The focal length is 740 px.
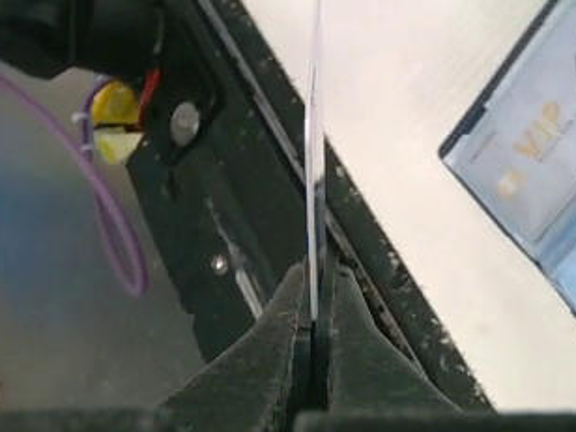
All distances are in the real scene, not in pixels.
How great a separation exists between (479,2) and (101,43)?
0.27 m

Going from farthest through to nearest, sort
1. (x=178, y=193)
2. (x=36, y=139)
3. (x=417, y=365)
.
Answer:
(x=36, y=139) > (x=178, y=193) > (x=417, y=365)

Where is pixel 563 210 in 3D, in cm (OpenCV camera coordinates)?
(11.1, -0.2, 28.6)

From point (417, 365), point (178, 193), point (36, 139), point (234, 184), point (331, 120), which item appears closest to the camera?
point (417, 365)

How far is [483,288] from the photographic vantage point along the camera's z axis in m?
0.32

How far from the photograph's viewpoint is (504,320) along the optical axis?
0.31 metres

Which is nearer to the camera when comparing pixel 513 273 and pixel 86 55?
pixel 513 273

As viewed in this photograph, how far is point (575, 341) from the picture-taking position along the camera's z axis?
0.29 metres

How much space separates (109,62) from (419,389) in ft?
1.51

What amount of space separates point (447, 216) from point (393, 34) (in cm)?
10.2

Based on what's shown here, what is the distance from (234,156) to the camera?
18.27 inches

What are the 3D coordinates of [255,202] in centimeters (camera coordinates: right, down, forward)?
(-1.9, -0.8, 44.5)

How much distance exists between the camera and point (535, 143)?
0.975 feet

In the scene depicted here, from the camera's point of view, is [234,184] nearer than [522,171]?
No

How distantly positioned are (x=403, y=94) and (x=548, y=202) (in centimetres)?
10.6

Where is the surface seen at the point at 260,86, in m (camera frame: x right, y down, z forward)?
(-0.016, -0.080, 0.454)

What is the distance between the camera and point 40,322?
636 mm

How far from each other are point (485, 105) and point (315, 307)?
0.745 feet

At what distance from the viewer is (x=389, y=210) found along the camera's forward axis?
1.204ft

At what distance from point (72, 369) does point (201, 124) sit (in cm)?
23.4

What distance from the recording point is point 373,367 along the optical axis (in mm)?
92

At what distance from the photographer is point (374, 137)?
37.8cm

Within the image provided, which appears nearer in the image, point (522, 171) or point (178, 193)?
point (522, 171)
